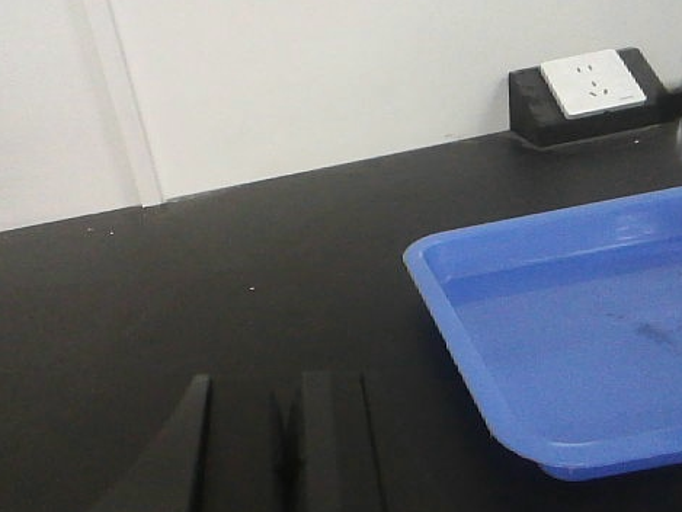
The depth at the black worktop at pixel (55,345) is 54.1cm.
The range from the camera to point (541,466) is 33.0cm.
In the real scene, point (102,246) and the black worktop at pixel (55,345) are separated by 19.8cm, point to point.
The camera sees point (179,396) at a depth of 45.3cm.
